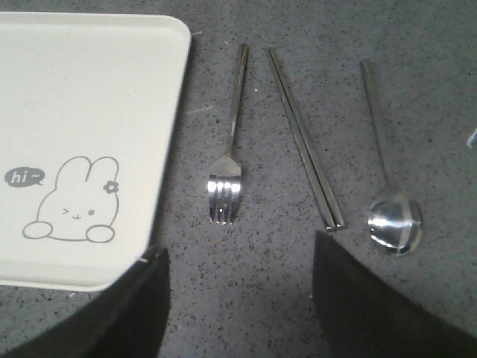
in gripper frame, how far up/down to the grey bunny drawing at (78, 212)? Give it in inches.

Move 2.1 inches down.

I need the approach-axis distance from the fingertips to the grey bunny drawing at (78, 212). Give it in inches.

Approx. 5.8 inches.

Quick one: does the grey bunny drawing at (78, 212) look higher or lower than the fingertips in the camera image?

The grey bunny drawing at (78, 212) is higher in the camera image.

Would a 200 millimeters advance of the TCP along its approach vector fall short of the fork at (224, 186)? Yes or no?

no

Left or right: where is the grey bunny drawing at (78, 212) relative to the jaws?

It's left for the grey bunny drawing at (78, 212).

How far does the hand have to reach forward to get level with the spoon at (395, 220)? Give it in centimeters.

Looks like 13.3 centimeters.

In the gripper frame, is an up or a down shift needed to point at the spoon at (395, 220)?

You'd move down.

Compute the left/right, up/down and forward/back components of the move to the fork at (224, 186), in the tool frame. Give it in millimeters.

Go 13 millimeters left, 38 millimeters down and 159 millimeters forward.

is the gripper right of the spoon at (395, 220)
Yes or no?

no

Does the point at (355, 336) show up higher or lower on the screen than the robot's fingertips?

In the image, the point at (355, 336) appears lower than the robot's fingertips.

